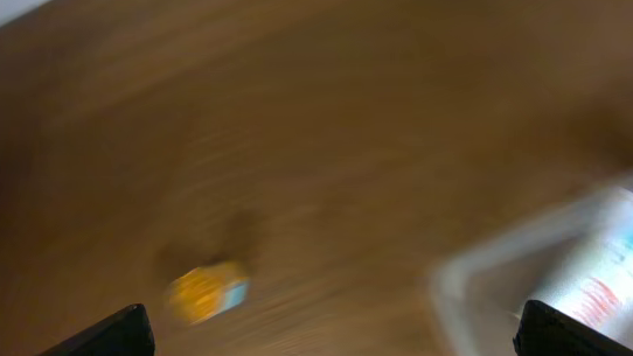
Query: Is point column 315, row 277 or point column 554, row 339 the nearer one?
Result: Point column 554, row 339
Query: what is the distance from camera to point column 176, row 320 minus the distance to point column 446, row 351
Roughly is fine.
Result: Approx. 2 inches
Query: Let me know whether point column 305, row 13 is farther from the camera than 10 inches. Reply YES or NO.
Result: YES
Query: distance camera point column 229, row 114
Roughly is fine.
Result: Approx. 15 inches
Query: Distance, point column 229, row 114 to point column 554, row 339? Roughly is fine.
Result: Approx. 14 inches
